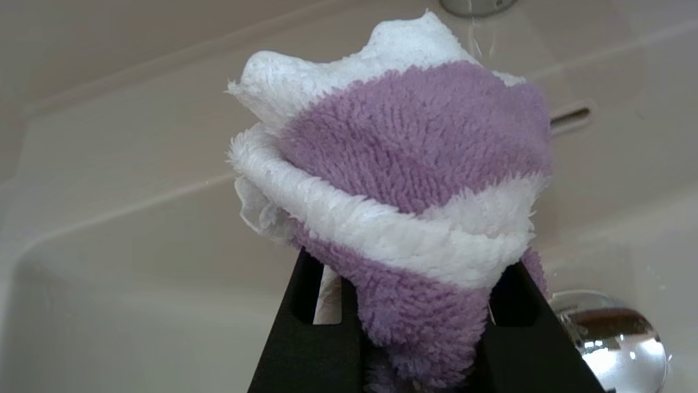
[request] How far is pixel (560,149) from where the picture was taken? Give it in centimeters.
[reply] 27.9 centimeters
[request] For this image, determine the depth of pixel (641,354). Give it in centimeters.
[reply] 26.0 centimeters
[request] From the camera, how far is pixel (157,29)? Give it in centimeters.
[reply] 30.5 centimeters
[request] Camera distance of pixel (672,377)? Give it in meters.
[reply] 0.256 meters
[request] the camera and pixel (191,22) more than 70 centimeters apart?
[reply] no
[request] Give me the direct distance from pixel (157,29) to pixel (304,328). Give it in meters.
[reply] 0.285 meters
